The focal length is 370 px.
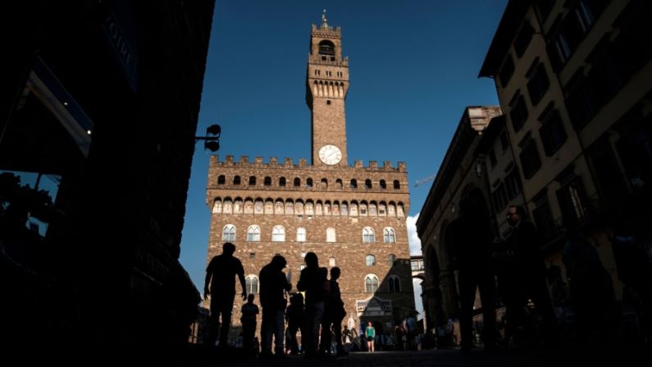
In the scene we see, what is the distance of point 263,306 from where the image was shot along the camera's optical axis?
19.3 ft

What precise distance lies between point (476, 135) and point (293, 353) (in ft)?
44.9

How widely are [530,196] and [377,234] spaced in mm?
16767

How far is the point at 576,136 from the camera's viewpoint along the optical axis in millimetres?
11969

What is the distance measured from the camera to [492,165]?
1794cm

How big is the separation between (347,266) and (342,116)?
14307 mm

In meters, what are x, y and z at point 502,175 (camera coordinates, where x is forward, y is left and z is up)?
(16.81, -7.99, 0.37)

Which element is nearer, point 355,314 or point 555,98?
point 555,98

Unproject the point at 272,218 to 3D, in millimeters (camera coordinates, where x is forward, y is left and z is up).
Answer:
(29953, 4302, -2846)

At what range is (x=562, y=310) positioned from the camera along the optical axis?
296 inches

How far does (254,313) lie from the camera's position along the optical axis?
787 centimetres

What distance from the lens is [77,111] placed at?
141 inches

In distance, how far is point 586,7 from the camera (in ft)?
36.7

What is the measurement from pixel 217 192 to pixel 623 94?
2616 centimetres

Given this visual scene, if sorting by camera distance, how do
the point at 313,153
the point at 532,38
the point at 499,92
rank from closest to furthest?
the point at 532,38 → the point at 499,92 → the point at 313,153

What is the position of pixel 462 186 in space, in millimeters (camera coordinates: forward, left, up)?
(20609, -7604, -182)

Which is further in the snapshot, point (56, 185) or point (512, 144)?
point (512, 144)

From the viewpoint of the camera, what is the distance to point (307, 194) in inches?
1214

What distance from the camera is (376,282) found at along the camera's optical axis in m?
29.2

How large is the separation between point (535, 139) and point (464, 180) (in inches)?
252

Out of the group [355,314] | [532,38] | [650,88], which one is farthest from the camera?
[355,314]

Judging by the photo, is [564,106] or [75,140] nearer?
[75,140]

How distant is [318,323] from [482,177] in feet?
50.3
